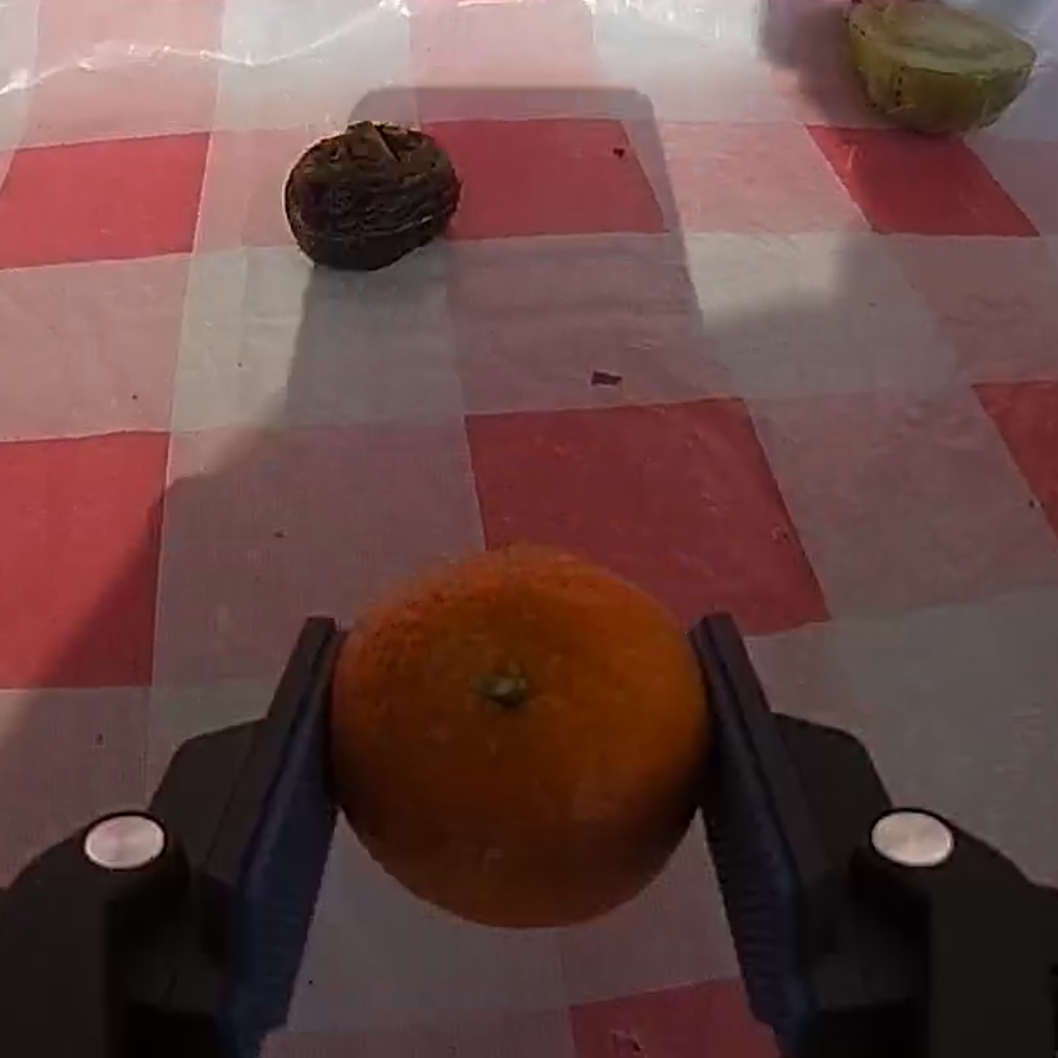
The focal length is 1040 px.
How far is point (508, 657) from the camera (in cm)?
9.5
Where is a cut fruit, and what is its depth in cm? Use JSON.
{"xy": [942, 62], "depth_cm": 27.4}
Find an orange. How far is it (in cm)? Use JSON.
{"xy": [523, 738], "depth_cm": 9.0}
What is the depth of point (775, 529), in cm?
18.7
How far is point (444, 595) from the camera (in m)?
0.103
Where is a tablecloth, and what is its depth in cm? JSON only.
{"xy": [27, 499], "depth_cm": 17.7}
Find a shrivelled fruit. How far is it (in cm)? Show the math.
Location: (371, 197)
Edges: (291, 234), (449, 155)
Size in the image = sqrt((449 - 291)^2 + (234 - 155)^2) = 177 px
True size ≈ 4.0 cm
Distance from the camera = focal length * true size / size in the image = 1040 * 4.0 / 177 = 23.5 cm
